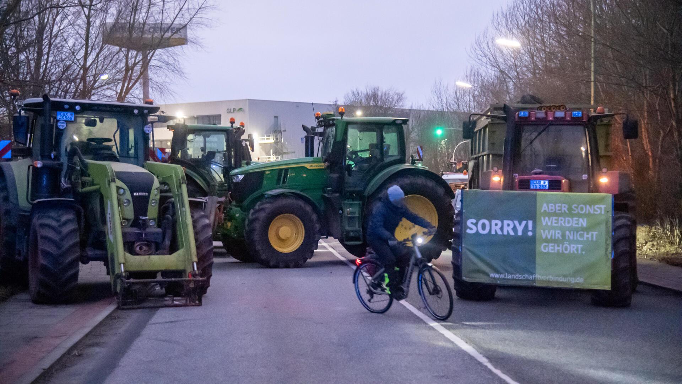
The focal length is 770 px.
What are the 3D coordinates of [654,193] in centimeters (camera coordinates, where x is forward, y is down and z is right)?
(2030, 4, 829)

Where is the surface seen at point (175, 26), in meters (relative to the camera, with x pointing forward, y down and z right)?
(32.44, -6.97, -6.99)

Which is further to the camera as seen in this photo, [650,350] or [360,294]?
[360,294]

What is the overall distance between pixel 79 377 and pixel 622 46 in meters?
14.5

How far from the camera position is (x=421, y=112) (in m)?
68.5

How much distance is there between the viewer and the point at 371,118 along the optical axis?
16953 mm

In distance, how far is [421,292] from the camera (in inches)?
393

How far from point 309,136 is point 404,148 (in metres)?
2.24

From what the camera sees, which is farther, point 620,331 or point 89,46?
point 89,46

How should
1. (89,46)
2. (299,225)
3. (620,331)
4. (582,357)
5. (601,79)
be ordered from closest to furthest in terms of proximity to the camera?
(582,357), (620,331), (299,225), (601,79), (89,46)

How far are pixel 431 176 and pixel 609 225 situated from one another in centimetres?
619

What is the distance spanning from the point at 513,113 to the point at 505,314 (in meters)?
3.63

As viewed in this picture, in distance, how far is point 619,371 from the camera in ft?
23.0

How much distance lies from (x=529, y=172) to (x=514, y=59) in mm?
21138

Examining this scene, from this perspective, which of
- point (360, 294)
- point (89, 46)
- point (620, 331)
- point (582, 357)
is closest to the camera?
point (582, 357)

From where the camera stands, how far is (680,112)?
1783cm

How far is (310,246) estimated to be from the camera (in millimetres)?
15820

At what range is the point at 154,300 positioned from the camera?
36.5 feet

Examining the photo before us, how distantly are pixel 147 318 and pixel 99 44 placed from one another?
21.5m

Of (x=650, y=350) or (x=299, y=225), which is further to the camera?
(x=299, y=225)

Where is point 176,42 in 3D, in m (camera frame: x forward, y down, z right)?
(33.56, -6.55, -7.18)

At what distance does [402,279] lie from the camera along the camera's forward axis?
33.8 ft

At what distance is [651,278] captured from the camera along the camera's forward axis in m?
13.6
